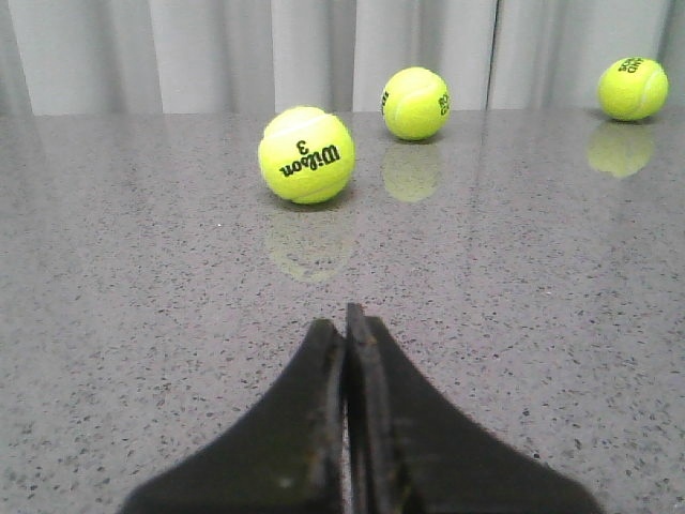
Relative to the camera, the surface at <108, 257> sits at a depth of 32 cm.
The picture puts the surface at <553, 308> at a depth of 26 cm.
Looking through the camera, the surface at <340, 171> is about 37 cm away.
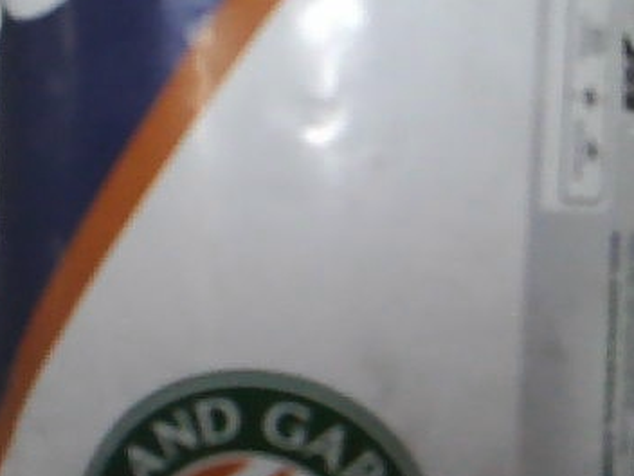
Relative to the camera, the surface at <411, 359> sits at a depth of 7 cm.
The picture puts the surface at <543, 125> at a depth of 7 cm.
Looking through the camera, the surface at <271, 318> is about 7 cm away.
